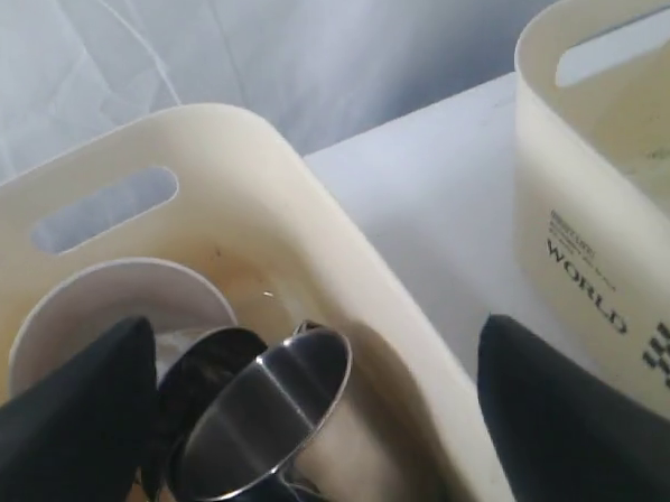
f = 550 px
Is the target, the white bowl at 110,301, left or right of where the fingers are?
left
What advance is still needed to bring the fingertips level with the white bowl at 110,301? I need it in meters. Digits only.
0.133
